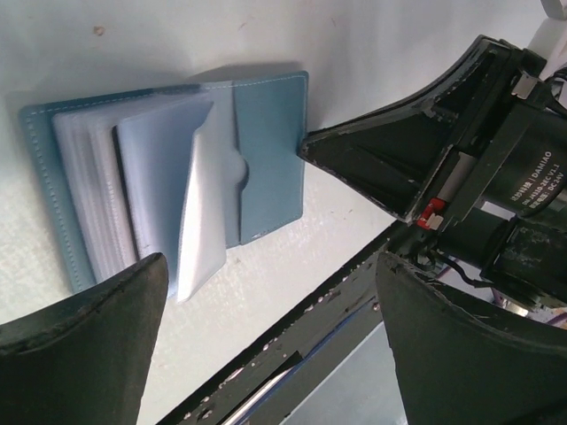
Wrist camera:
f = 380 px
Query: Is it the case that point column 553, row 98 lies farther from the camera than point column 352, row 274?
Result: no
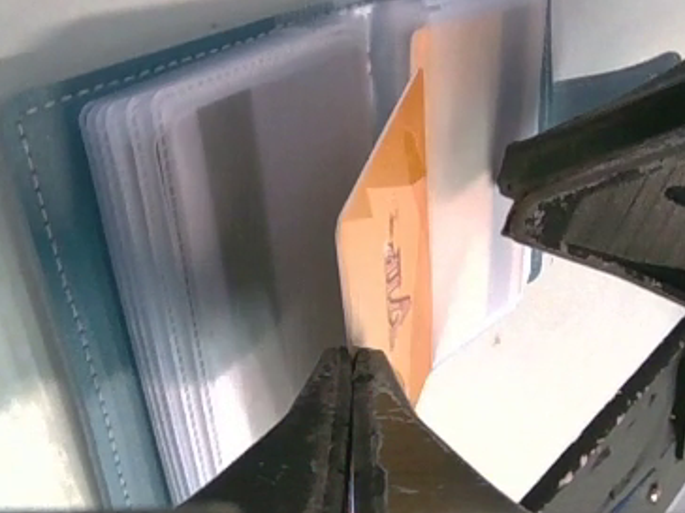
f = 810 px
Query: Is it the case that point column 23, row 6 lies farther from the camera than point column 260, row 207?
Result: no
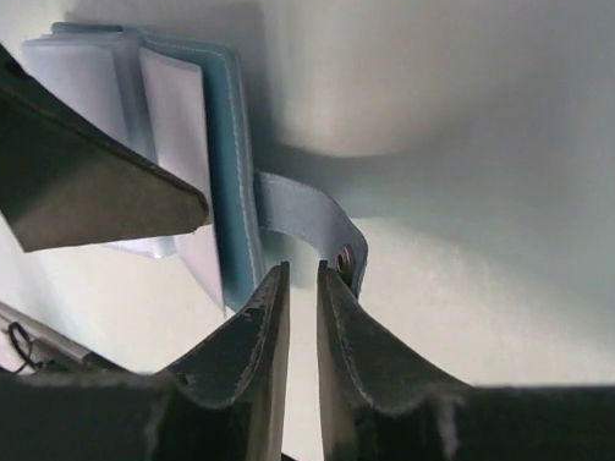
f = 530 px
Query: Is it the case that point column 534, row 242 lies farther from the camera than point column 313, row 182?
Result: no
